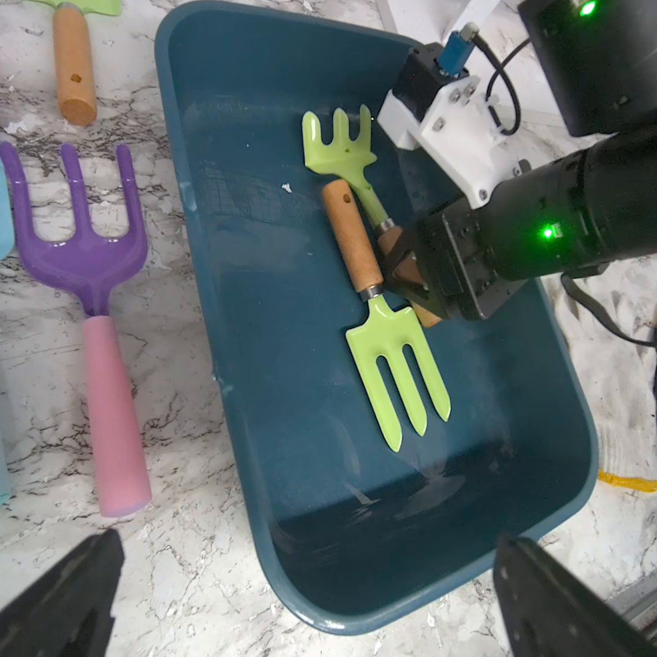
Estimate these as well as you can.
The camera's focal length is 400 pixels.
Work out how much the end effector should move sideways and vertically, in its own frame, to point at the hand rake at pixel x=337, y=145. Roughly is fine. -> right by 3 centimeters, up by 6 centimeters
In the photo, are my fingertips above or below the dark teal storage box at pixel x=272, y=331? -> below
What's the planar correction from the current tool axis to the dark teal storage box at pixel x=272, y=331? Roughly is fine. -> left by 2 centimeters, down by 4 centimeters
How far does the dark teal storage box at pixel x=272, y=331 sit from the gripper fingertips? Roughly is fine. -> ~19 centimeters
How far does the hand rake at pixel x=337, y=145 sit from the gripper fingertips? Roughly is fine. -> ~30 centimeters
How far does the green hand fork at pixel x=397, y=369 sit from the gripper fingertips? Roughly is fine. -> ~22 centimeters
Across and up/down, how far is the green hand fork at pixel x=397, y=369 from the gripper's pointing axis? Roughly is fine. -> right by 7 centimeters, down by 8 centimeters
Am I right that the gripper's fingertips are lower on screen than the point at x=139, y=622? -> no
